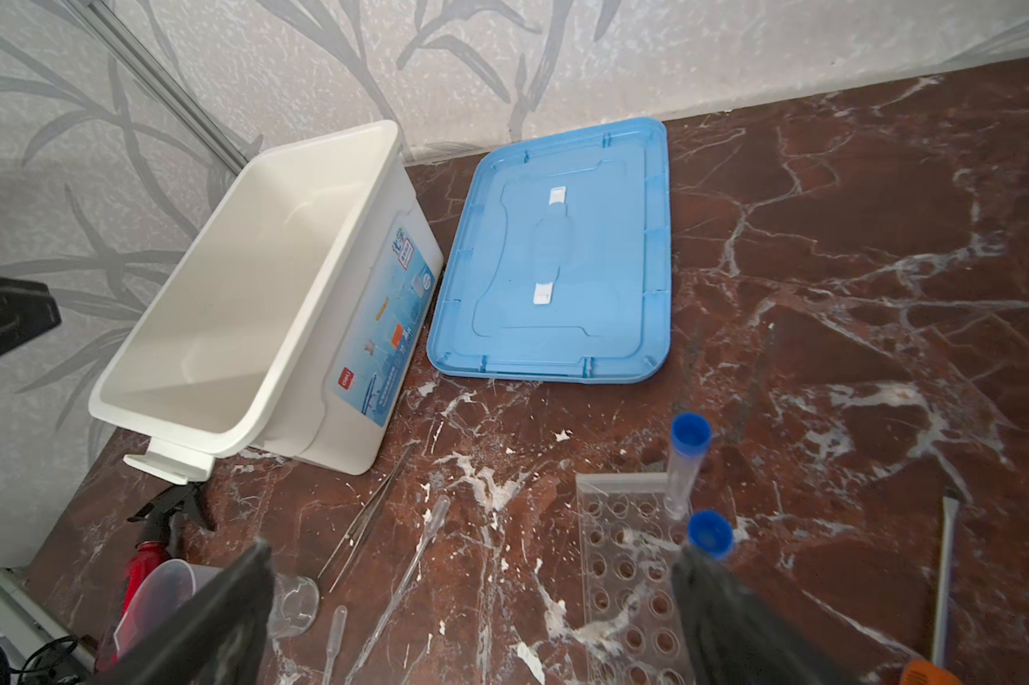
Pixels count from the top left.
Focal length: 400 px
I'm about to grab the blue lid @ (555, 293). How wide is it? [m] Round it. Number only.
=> 0.25
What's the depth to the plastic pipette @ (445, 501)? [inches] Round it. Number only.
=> 14
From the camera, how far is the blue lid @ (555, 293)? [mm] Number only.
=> 431
